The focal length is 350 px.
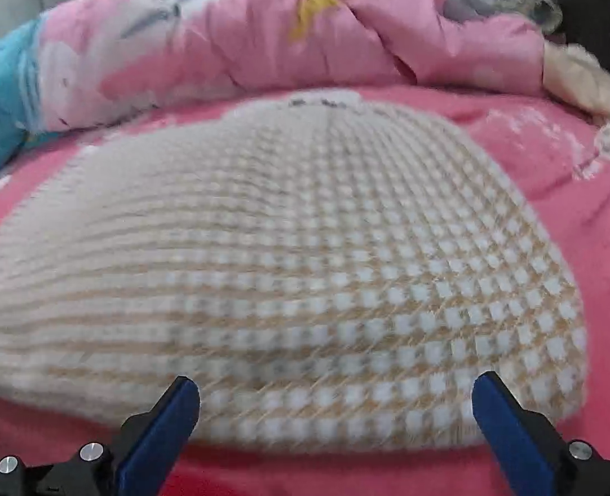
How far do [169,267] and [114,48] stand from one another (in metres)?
0.522

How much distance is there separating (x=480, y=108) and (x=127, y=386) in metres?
0.466

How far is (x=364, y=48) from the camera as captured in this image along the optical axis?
460 mm

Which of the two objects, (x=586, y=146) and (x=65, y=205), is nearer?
(x=65, y=205)

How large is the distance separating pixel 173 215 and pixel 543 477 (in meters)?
0.206

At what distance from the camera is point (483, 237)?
0.556 ft

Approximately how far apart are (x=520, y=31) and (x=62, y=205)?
741 millimetres

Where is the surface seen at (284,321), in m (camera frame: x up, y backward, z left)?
(-0.032, -0.149, 0.009)

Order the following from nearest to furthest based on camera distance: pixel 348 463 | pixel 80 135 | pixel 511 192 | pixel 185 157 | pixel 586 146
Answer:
pixel 348 463, pixel 511 192, pixel 185 157, pixel 586 146, pixel 80 135

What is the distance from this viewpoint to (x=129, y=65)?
0.474 meters

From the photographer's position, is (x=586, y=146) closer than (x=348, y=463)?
No

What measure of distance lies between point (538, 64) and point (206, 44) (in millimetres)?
528

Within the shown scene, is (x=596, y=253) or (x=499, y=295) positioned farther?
(x=596, y=253)

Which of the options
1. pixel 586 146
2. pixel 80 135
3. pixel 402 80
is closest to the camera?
pixel 586 146

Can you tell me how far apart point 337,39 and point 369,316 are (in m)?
0.462

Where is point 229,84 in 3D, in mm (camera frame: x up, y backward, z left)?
(274, -528, 129)

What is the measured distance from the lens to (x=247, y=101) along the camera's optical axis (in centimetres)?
51.1

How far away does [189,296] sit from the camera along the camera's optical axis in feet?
0.510

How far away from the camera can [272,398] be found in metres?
0.137

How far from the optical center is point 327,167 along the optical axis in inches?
9.04

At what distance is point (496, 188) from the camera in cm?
18.5

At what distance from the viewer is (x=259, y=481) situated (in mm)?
133

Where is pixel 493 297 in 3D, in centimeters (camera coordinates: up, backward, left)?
(-2.1, -14.4, -8.7)
